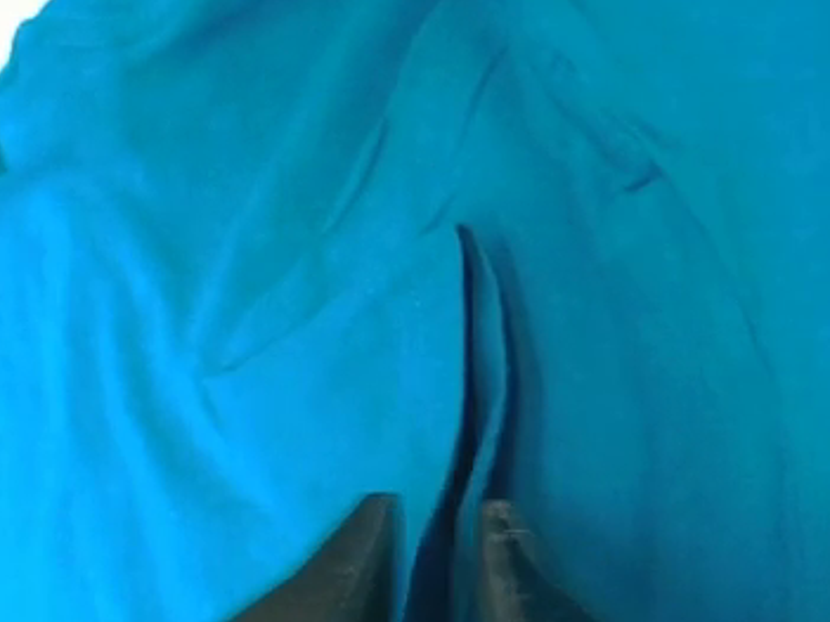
In the left-right direction, the cloth at (563, 154) is displaced from the claw by 22 millimetres right.
